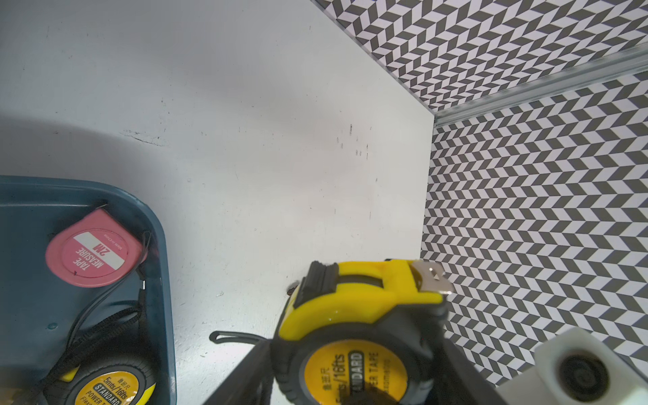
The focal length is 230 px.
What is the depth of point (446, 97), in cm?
64.9
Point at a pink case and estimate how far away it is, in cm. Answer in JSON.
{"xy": [93, 253], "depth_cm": 21.6}
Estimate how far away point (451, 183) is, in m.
0.697
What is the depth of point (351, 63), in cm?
48.4
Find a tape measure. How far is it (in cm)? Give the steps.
Pixel: (358, 329)
Edges: (275, 332), (442, 332)
Size in the image = 442 - 275 = 167 px
True size ≈ 6.4 cm
Depth = focal length · true size / size in the image = 230 · 6.4 / 167 = 8.8 cm
